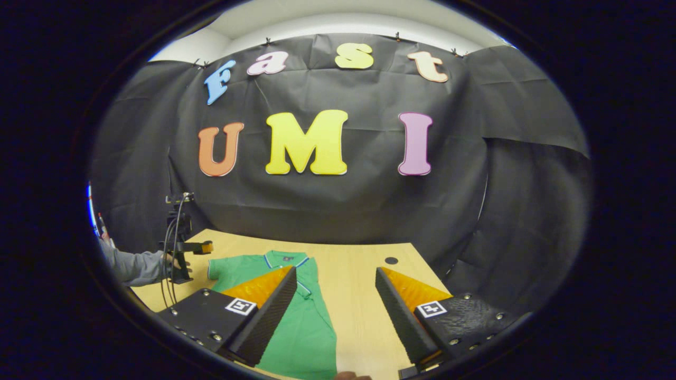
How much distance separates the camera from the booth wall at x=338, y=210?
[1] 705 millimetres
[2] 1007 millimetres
[1] 705 millimetres
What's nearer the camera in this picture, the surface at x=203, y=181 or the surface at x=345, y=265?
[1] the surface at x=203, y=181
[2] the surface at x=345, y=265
[2] the surface at x=345, y=265
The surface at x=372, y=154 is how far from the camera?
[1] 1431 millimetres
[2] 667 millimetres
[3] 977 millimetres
[2] 667 millimetres
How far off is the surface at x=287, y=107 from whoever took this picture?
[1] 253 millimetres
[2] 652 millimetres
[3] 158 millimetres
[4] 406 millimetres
[2] 652 millimetres
